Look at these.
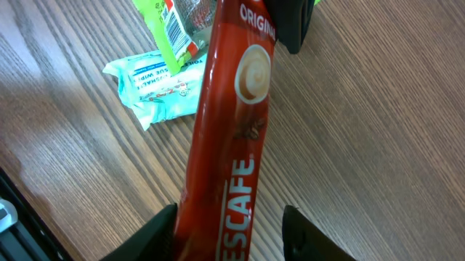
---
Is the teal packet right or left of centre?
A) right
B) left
B
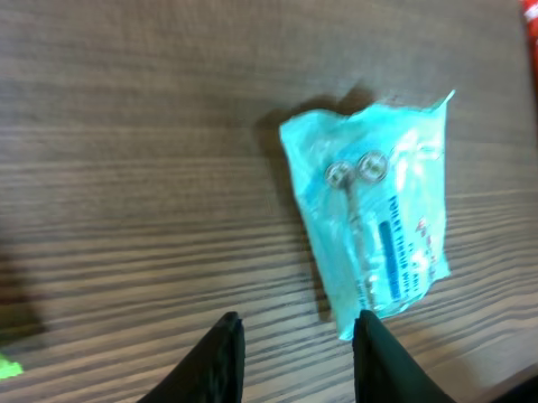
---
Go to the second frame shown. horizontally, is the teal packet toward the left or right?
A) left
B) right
B
